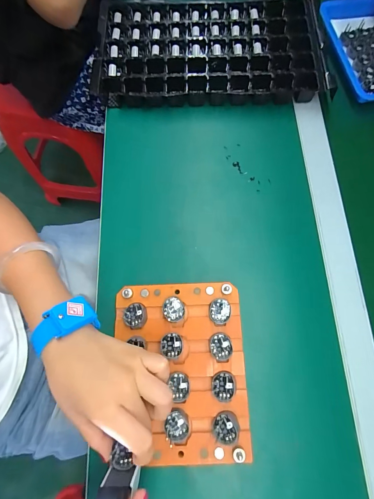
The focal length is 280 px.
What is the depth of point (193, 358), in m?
0.31
